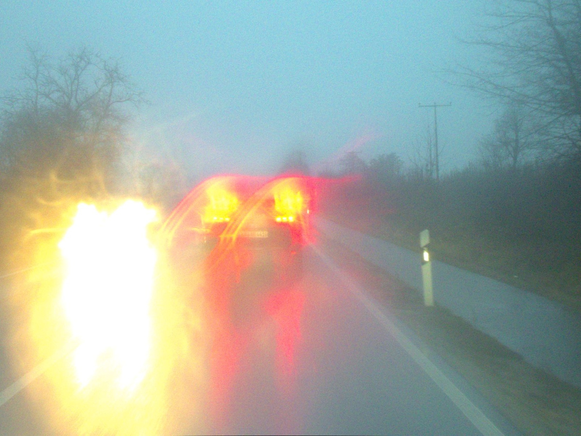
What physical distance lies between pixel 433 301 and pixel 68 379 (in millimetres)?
7744

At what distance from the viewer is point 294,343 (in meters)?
20.7

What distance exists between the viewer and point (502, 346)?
13284 mm

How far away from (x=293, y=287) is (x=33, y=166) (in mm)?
32232

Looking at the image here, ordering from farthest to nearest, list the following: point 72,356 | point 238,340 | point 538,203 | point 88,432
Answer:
point 538,203 → point 238,340 → point 72,356 → point 88,432

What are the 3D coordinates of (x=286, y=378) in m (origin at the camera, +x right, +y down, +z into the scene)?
(-0.07, 2.66, 20.71)

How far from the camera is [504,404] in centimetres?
963

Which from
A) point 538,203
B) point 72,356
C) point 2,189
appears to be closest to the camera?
point 72,356

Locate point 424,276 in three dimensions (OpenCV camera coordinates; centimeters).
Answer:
(185, 80, 1719)

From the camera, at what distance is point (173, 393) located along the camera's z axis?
31.7 ft

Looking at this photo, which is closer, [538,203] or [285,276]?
[285,276]

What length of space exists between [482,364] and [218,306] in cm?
931

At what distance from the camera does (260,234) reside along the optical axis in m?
20.8

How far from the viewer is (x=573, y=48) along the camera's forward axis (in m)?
34.5

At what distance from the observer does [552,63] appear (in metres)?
42.4

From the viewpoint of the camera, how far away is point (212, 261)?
20.8m

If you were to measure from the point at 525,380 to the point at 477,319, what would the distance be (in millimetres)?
5474

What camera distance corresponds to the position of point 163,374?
10.7m

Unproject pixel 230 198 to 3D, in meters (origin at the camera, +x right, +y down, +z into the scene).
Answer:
(-1.01, -0.32, 20.88)

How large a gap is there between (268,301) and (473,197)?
2162 cm

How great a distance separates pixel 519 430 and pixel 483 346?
14.5 feet

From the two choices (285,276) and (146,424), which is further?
(285,276)

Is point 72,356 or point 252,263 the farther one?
point 252,263
